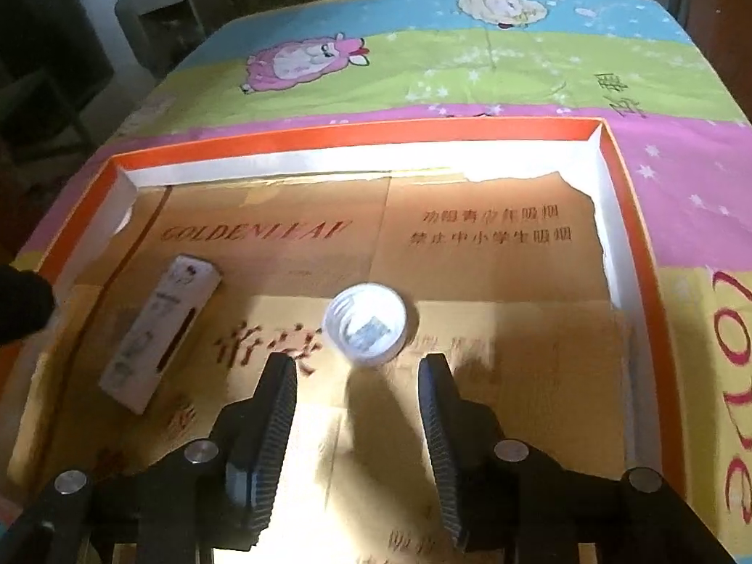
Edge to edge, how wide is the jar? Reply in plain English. Maybe 32 millimetres.
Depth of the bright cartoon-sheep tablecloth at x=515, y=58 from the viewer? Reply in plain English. About 305 millimetres from the camera.
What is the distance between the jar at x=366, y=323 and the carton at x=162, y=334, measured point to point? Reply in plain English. Close to 90 millimetres.
